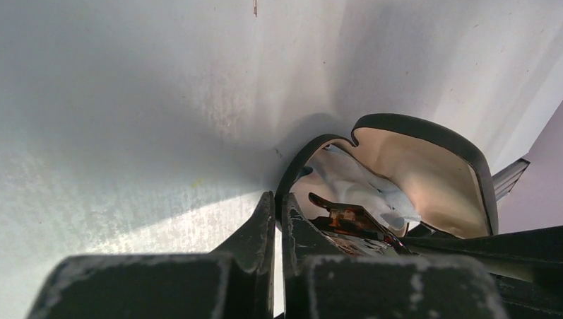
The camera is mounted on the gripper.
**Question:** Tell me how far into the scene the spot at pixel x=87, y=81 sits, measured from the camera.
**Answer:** It's 8.7 centimeters away.

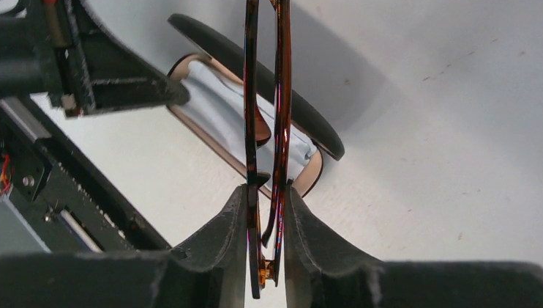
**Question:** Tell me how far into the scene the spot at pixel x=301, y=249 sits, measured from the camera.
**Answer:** It's 7.6 centimeters away.

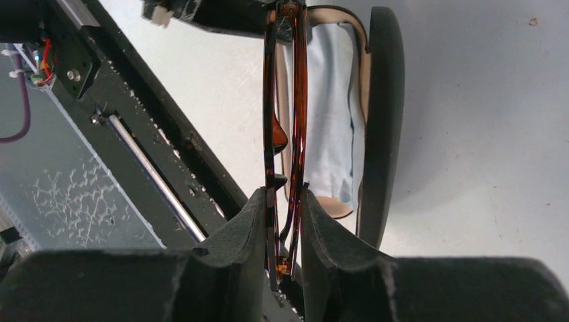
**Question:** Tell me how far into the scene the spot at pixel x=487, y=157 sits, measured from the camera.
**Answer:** It's 19.0 centimeters away.

